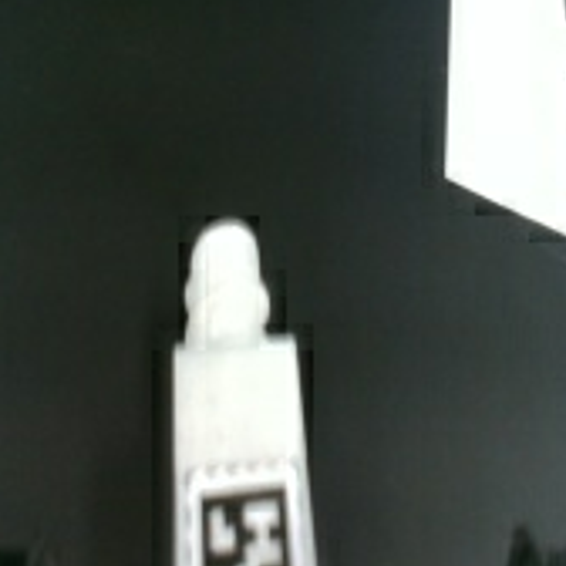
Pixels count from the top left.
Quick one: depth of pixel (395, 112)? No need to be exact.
210mm, roughly.
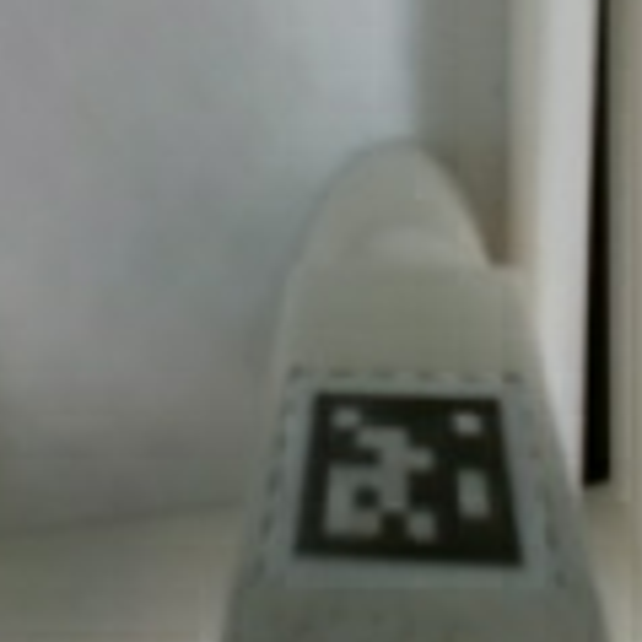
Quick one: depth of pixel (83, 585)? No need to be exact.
144mm, roughly.
